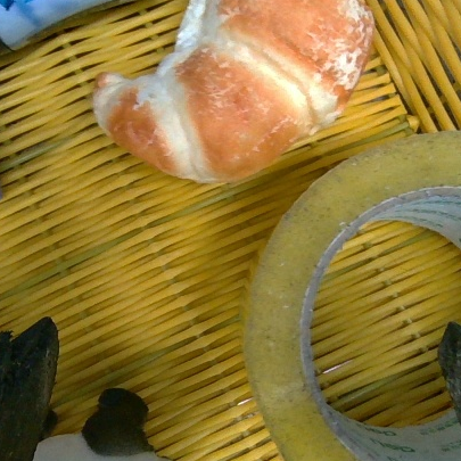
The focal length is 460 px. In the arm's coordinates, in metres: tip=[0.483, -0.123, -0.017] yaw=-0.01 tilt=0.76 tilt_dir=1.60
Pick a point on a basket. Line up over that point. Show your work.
Basket: pixel (136, 255)
Spot straight below the gripper: (242, 340)
Offset right in the picture ~ -0.036 m
Offset up in the picture ~ 0.033 m
Picture right, in the arm's axes = (cos(yaw), sin(yaw)) = (cos(-0.01), sin(-0.01)) = (1.000, -0.010)
Picture up, in the arm's axes = (-sin(yaw), cos(yaw)) = (0.010, 1.000)
Move = offset right * picture right + offset up * picture up = -0.036 * (1.000, -0.010) + 0.033 * (0.010, 1.000) = (-0.036, 0.033) m
New position = tip + move = (0.483, -0.123) + (-0.036, 0.033) = (0.447, -0.090) m
Distance to move = sqrt((-0.036)**2 + 0.033**2) = 0.049 m
Lined up before the move (within 0.02 m)? 0.049 >= 0.02, so no
